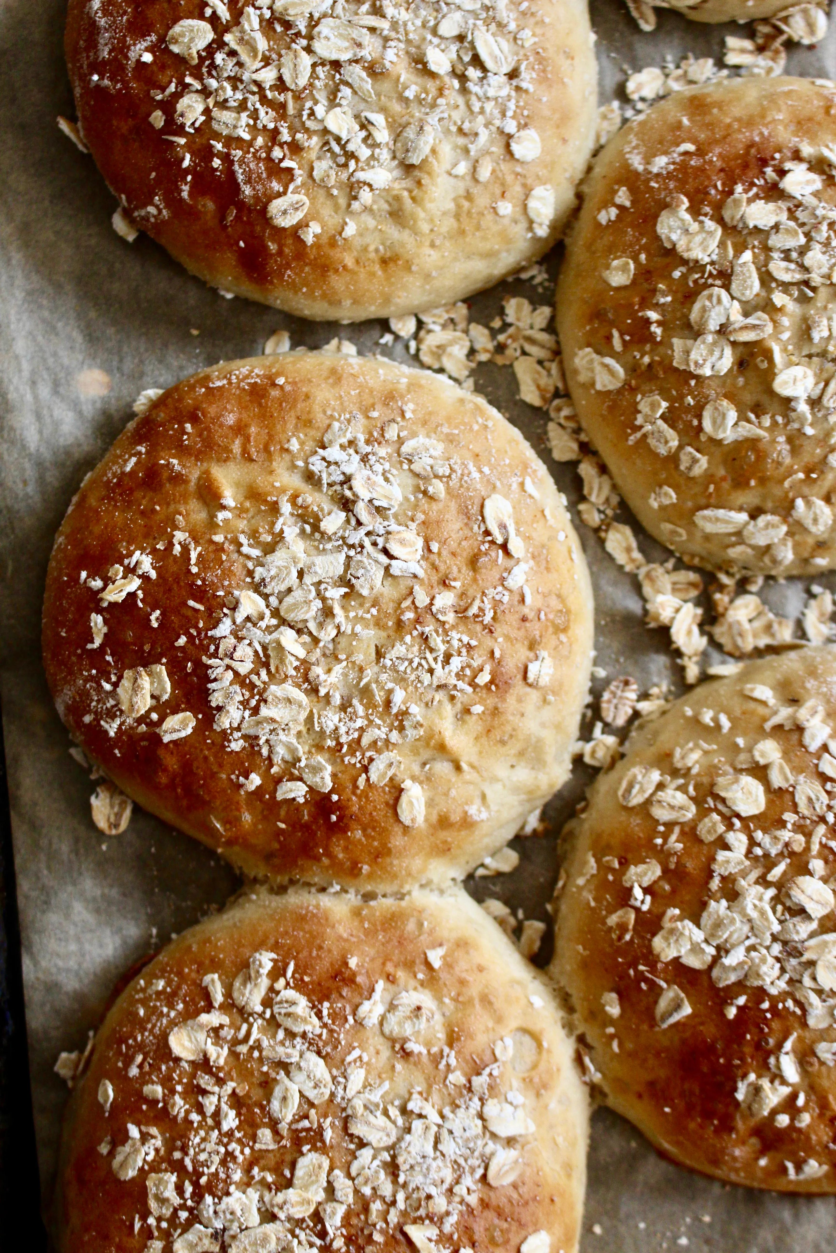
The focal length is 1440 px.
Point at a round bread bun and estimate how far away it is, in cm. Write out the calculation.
Pixel: (322, 619)
Edges: (93, 472), (567, 773)
Size in the image = sqrt((567 - 93)^2 + (773 - 472)^2) = 561 px
Real size ≈ 10.8 cm
Distance = focal length * real size / size in the image = 1440 * 10.8 / 561 = 27.7 cm
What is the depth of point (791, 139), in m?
0.283
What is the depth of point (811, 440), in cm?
28.1
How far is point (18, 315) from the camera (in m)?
0.303
